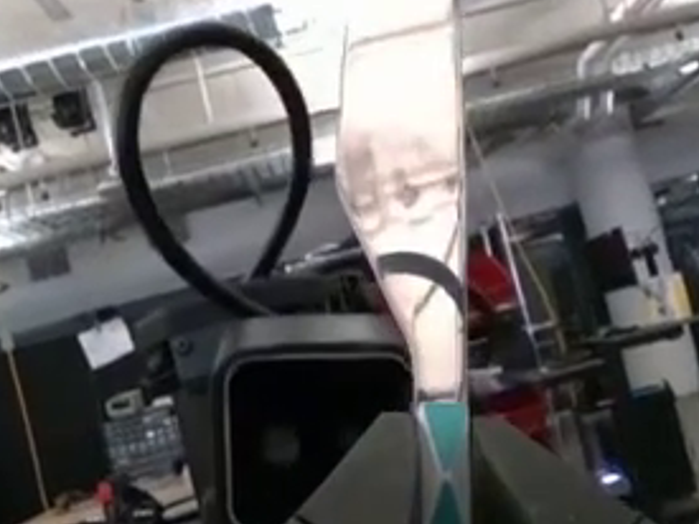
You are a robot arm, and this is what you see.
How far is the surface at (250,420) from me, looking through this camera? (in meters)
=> 0.185 meters or so.
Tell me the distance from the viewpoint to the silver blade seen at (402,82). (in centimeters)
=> I'd say 11.1 centimeters.
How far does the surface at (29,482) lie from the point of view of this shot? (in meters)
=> 4.282 meters.
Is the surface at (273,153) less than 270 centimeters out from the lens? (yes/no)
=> no
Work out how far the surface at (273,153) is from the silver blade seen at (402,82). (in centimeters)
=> It's about 482.0 centimeters.
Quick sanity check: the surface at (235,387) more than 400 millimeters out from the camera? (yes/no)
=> no
